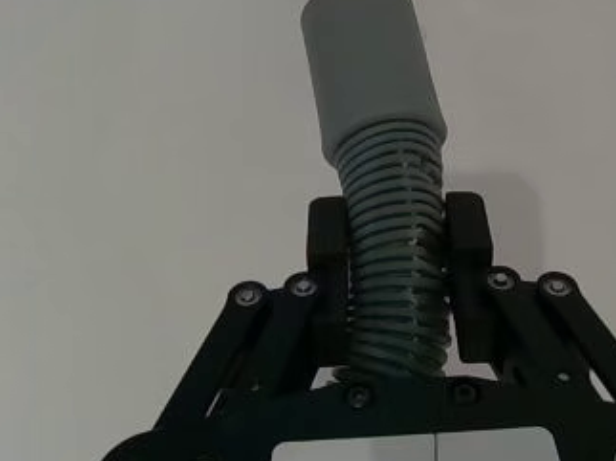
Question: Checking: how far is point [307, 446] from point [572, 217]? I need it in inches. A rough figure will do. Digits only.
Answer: 8

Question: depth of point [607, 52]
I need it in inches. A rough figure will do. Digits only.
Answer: 13

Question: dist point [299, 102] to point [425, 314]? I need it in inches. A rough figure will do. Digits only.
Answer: 7

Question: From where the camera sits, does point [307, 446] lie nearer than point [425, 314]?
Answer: Yes

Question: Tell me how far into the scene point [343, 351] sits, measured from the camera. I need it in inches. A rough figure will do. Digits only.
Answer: 6

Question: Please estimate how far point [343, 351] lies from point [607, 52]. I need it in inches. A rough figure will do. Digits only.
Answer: 10

